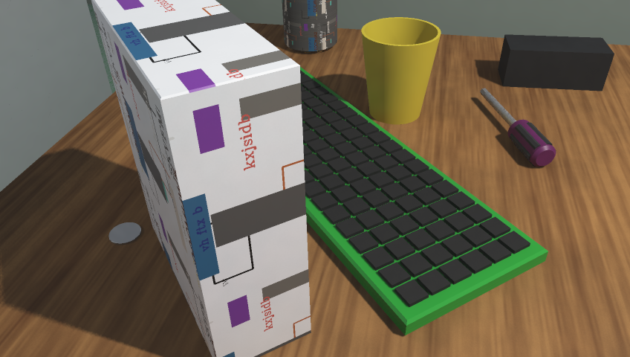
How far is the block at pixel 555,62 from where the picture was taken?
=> 59.8 cm
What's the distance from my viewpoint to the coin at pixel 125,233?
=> 42.5 cm
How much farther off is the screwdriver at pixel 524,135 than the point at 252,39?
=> 23.6 cm
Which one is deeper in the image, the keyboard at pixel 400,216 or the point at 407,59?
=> The point at 407,59
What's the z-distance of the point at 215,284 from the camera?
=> 27.8 cm
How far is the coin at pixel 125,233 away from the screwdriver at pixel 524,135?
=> 36.7 cm
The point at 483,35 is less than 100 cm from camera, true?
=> No
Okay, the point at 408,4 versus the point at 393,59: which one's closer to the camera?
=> The point at 393,59
